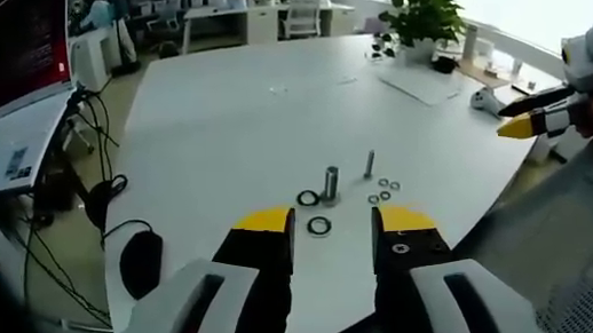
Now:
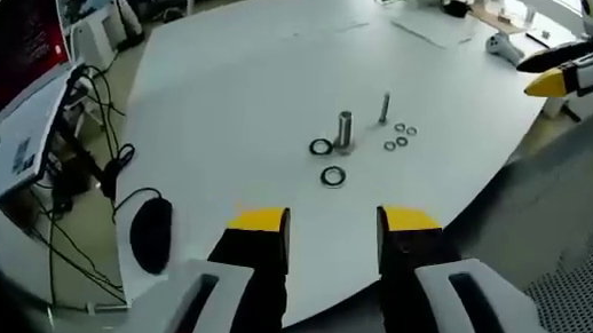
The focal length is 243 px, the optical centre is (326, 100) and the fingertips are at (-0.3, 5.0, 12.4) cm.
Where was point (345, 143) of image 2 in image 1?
[331, 196]
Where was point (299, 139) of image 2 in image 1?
[286, 189]
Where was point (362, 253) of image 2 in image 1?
[351, 291]
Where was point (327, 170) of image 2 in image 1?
[313, 220]
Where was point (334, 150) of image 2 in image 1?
[321, 202]
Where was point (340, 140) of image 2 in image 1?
[326, 193]
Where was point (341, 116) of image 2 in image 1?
[328, 170]
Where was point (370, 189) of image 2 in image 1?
[355, 237]
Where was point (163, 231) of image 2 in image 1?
[153, 264]
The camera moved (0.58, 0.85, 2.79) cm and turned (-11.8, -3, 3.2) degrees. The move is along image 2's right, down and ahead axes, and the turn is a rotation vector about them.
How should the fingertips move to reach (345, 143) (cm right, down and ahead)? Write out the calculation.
Same point in image 1: (331, 196)
Lens distortion: small
With the camera's turn undone = (331, 196) rotated by (11.8, 3, -3.2) degrees = (347, 141)
Disparity in x = 347 - 345 = 2 px, too small to triangulate
Depth by eye ≈ 36.1 cm
Right of the camera = (x - centre x) · depth / focal length = (345 - 326) · 36.1 / 243 = 2.8 cm
Down from the camera = (y - centre y) · depth / focal length = (143 - 100) · 36.1 / 243 = 6.4 cm
Offset = (right, down, depth) - fingertips = (2.8, 6.4, 36.1) - (-0.3, 5.0, 12.4) = (3.1, 1.4, 23.7) cm
Is that point where the fingertips would close? no
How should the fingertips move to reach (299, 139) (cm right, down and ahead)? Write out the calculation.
Same point in image 1: (286, 189)
Lens distortion: small
With the camera's turn undone = (286, 189) rotated by (11.8, 3, -3.2) degrees = (304, 137)
Disparity in x = 304 - 299 = 5 px, too small to triangulate
Depth by eye ≈ 38.9 cm
Right of the camera ≈ -4.5 cm
Down from the camera ≈ 6.2 cm
Offset = (right, down, depth) - fingertips = (-4.5, 6.2, 38.9) - (-0.3, 5.0, 12.4) = (-4.2, 1.2, 26.5) cm
Is that point where the fingertips would close? no
